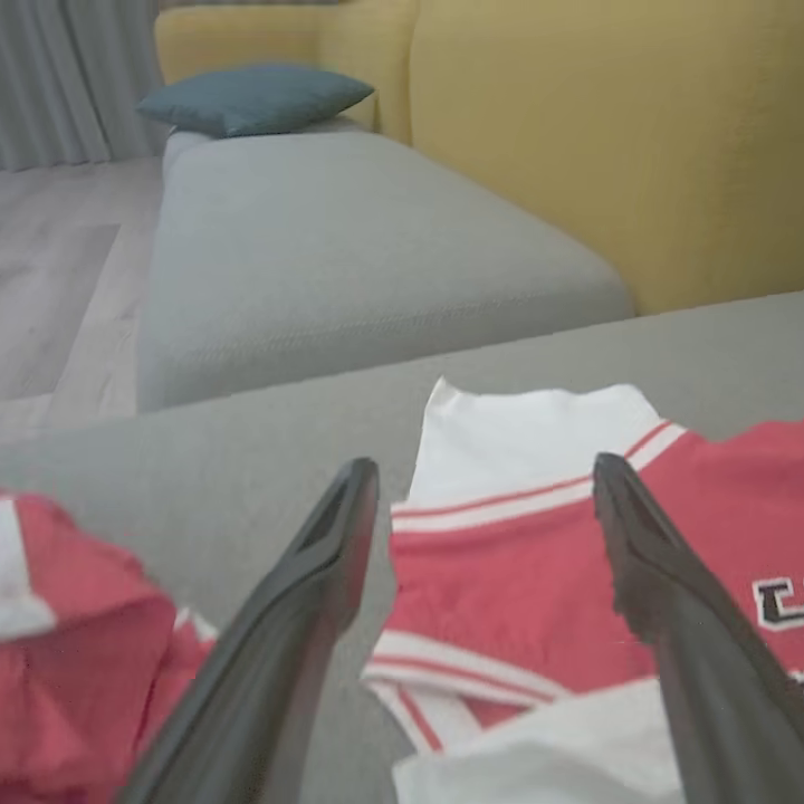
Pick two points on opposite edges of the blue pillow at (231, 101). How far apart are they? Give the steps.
Real size ≈ 65.1 cm
Endpoints: (136, 108), (373, 91)
Size in the image = √((373 - 136)² + (108 - 91)²) = 238 px
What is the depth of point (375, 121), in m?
1.642
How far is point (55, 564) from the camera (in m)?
0.170
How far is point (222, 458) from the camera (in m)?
0.303
